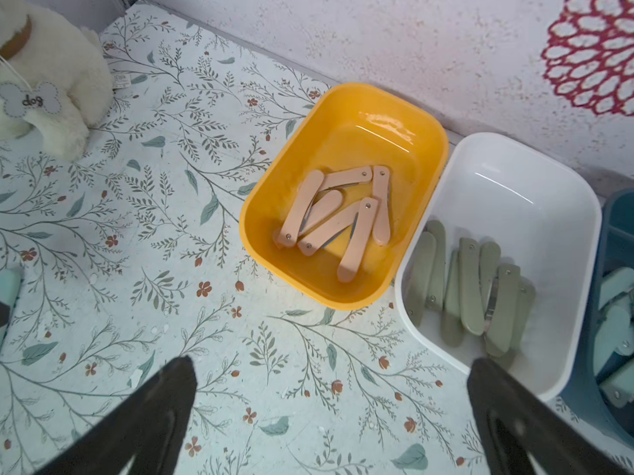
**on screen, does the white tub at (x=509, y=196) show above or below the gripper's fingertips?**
above

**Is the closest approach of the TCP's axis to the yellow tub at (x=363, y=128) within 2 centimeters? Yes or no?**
no

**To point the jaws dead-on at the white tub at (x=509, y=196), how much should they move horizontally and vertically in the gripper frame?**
23.2 centimeters right / 6.6 centimeters down

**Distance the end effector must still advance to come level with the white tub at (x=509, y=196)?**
28.9 centimeters

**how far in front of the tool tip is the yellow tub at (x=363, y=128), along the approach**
35.7 centimeters

